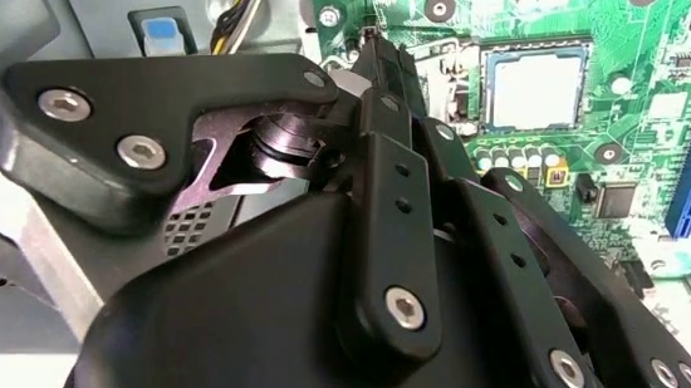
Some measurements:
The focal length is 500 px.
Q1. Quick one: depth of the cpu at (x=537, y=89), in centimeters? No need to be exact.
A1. 21 centimeters.

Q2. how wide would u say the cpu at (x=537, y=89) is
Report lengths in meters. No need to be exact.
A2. 0.04 meters.

